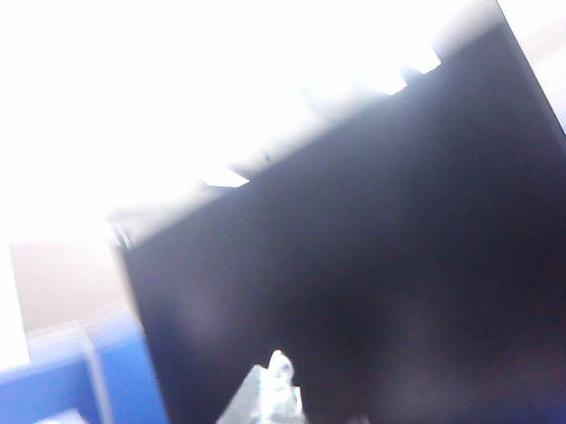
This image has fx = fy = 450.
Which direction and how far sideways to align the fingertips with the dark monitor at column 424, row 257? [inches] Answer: right 4.9
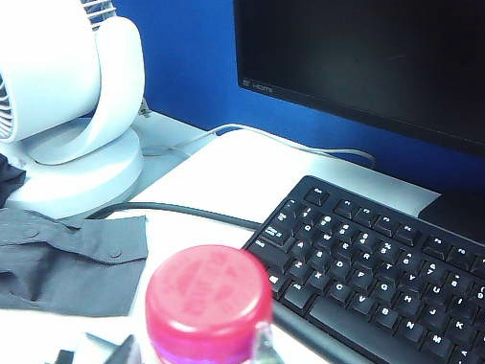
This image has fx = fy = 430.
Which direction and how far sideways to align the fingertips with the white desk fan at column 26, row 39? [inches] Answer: left 7.5
